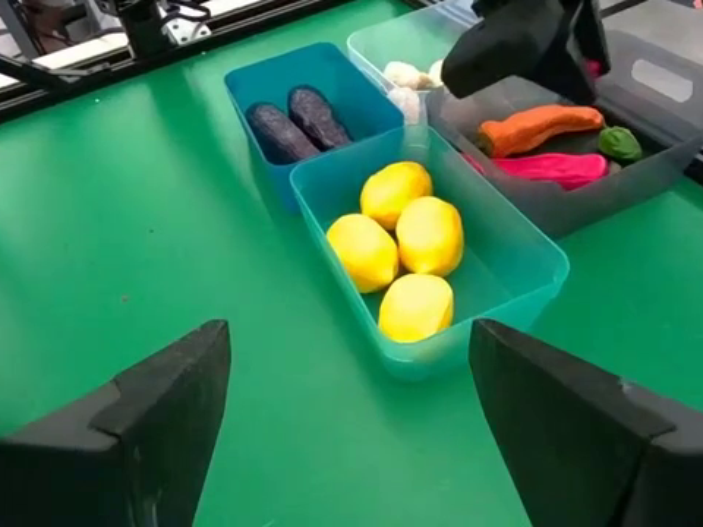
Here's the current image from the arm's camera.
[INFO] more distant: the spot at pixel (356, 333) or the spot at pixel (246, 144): spot at pixel (246, 144)
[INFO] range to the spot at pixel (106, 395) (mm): 67
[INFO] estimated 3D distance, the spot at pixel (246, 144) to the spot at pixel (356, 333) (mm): 284
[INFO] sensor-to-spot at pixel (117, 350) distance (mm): 378
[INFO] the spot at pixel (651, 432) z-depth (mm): 63
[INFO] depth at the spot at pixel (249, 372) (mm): 358
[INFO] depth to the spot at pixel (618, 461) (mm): 68
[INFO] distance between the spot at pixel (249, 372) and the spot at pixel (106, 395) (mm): 301
